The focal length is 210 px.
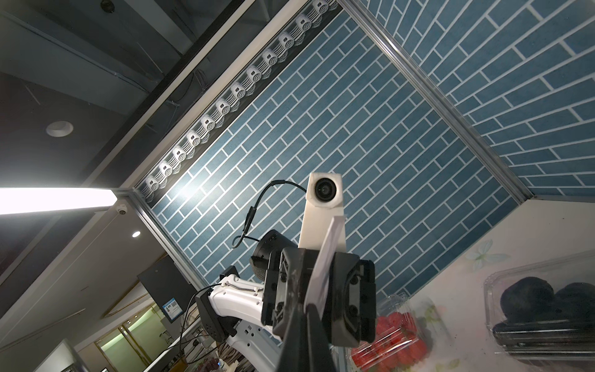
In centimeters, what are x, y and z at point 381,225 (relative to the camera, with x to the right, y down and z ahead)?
(27.9, 10.6, 72.5)

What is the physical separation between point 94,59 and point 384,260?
246.9 centimetres

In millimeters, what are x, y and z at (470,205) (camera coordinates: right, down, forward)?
(564, 38, 693)

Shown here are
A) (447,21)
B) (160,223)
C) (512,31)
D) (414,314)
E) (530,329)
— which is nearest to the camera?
(530,329)

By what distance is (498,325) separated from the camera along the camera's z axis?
0.341m

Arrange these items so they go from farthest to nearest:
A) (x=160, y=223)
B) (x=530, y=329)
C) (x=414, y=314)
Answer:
(x=160, y=223) → (x=414, y=314) → (x=530, y=329)

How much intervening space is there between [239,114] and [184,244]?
50.3 centimetres

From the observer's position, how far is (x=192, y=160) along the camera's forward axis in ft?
2.564

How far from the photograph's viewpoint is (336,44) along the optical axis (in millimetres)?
714

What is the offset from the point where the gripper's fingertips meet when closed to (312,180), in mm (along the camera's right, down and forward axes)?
(10, -60, 93)

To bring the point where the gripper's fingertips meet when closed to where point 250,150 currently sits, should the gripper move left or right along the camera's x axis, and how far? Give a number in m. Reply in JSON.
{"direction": "left", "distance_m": 0.180}

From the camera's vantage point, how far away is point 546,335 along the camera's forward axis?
0.293 metres

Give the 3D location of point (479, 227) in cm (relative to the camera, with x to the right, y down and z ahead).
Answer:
(59.2, 10.7, 69.1)

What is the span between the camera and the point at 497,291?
397mm

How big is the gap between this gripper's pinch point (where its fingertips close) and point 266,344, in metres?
0.412

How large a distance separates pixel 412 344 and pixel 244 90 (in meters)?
0.844

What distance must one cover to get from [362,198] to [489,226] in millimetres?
416

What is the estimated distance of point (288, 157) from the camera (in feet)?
2.438

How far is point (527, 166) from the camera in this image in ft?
1.947

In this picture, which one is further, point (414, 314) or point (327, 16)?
point (327, 16)

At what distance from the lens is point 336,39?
714mm

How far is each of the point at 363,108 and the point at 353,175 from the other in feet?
0.705

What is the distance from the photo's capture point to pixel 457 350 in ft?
1.444

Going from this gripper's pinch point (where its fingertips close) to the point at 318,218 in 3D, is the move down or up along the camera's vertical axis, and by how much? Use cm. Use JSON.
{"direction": "up", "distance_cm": 2.9}

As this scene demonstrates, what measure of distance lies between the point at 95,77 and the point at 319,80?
82.34 inches

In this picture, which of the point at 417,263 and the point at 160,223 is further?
the point at 160,223

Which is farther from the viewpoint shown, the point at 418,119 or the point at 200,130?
the point at 200,130
